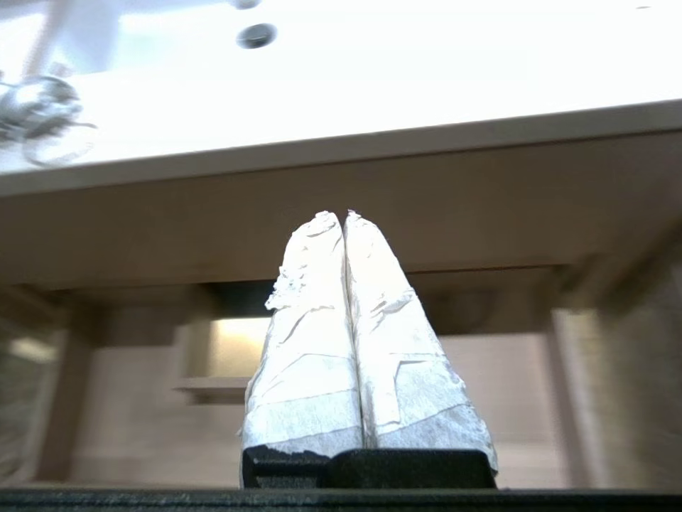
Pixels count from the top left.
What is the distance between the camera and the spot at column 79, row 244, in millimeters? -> Looks like 645 mm.
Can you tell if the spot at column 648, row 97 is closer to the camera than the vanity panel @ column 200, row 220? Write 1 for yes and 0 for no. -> 1
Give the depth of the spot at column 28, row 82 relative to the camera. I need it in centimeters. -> It's 48.1 cm away.
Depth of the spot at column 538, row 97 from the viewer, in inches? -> Roughly 16.7 in.
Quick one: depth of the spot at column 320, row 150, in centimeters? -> Around 44.8 cm.
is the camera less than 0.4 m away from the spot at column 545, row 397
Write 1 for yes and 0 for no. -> 0
